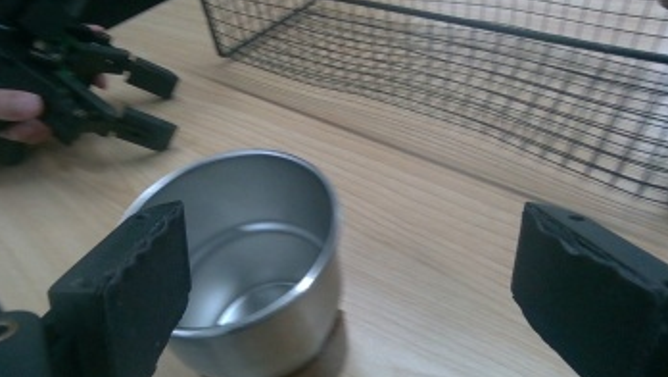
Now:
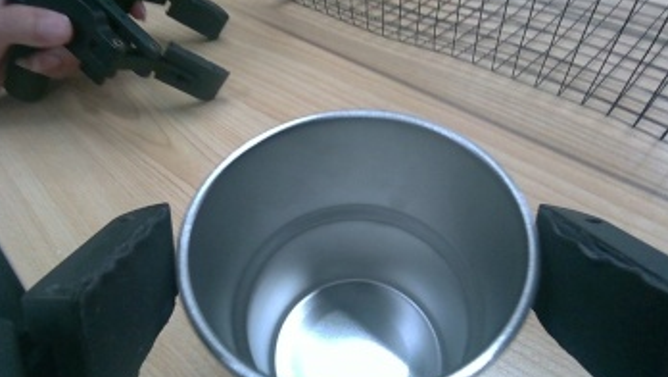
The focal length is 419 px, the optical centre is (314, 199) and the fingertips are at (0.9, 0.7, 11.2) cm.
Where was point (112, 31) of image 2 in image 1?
[74, 103]
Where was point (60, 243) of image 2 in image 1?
[39, 279]
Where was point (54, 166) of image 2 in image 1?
[33, 217]
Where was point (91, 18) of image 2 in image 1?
[56, 94]
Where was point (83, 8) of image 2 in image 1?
[49, 87]
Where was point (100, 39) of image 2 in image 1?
[64, 110]
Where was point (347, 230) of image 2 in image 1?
[264, 242]
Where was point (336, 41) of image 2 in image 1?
[272, 91]
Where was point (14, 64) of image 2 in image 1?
out of view
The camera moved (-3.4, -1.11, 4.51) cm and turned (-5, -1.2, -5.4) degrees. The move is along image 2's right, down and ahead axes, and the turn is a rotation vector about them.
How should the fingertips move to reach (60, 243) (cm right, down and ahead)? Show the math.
In image 1: (39, 279)
Lens distortion: small
With the camera's turn undone = (39, 279) rotated by (5, 1.2, 5.4) degrees = (50, 216)
Disparity in y = 216 − 243 = -27 px
Pixels from centre = 216 − 199 = 17 px
Depth = (focal length × move down − pixels from centre × move ahead) ÷ disparity = (419 × (-1.11) − 17 × 4.51) ÷ (-27) = (-465.09 − 76.67) ÷ (-27) = -541.76 ÷ (-27) = 20.1 cm
Right of the camera = (x − centre x) × depth ÷ focal length = (60 − 314) × 20.1 ÷ 419 = -12.2 cm
Down from the camera = (y − centre y) × depth ÷ focal length = (243 − 199) × 20.1 ÷ 419 = 2.1 cm
From the fingertips = (right, down, depth) − fingertips = (-12.2, 2.1, 20.1) − (0.9, 0.7, 11.2) = (-13.1, 1.4, 8.9) cm
Is that point where the fingertips would close? no
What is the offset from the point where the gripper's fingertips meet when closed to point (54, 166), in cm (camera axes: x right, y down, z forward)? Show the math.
In image 1: (33, 217)
Lens distortion: small
With the camera's turn undone = (33, 217) rotated by (5, 1.2, 5.4) degrees = (46, 155)
Disparity in y = 155 − 166 = -11 px
Pixels from centre = 155 − 199 = -44 px
Depth = (focal length × move down − pixels from centre × move ahead) ÷ disparity = (419 × (-1.11) − (-44) × 4.51) ÷ (-11) = (-465.09 − (-198.44)) ÷ (-11) = -266.65 ÷ (-11) = 24.2 cm
Right of the camera = (x − centre x) × depth ÷ focal length = (54 − 314) × 24.2 ÷ 419 = -15.0 cm
Down from the camera = (y − centre y) × depth ÷ focal length = (166 − 199) × 24.2 ÷ 419 = -1.9 cm
From the fingertips = (right, down, depth) − fingertips = (-15.0, -1.9, 24.2) − (0.9, 0.7, 11.2) = (-15.9, -2.6, 13.0) cm
Is that point where the fingertips would close? no
